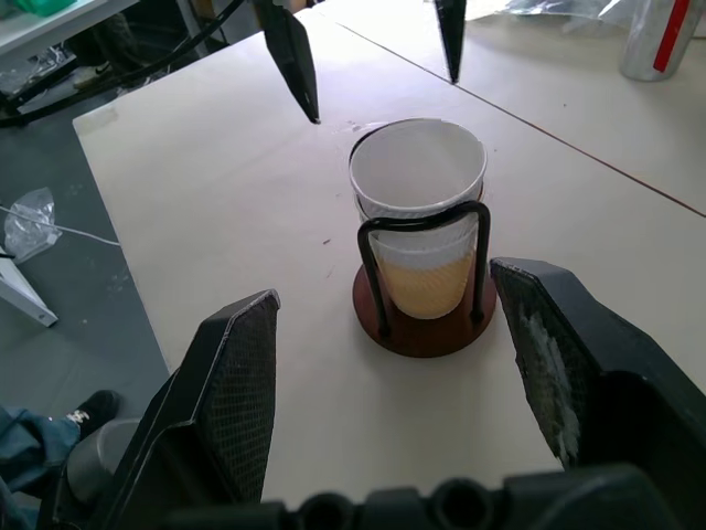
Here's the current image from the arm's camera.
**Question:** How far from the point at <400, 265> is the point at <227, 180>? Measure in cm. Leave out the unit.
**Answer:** 23.9

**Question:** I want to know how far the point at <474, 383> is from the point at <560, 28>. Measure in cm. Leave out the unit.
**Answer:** 46.0

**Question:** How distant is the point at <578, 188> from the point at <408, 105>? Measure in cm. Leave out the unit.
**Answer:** 19.3

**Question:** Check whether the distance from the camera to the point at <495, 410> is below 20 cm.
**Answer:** No

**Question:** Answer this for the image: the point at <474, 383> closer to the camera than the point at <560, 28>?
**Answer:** Yes

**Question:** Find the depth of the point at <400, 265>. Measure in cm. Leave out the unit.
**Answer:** 23.8

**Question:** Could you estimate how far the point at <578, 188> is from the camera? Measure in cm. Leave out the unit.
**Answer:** 35.6

